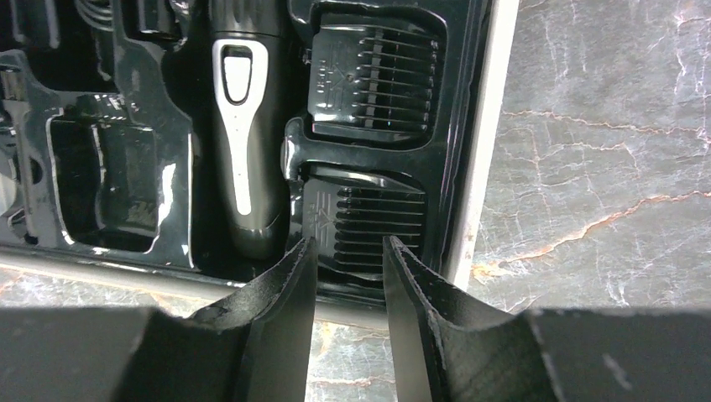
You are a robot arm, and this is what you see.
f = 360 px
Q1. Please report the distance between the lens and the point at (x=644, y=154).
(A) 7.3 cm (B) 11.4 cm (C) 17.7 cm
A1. (C)

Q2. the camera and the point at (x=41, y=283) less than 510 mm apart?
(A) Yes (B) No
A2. (A)

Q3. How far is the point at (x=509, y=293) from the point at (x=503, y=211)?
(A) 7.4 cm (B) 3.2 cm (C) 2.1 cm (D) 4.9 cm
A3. (D)

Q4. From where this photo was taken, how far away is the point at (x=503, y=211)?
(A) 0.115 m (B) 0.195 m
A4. (B)

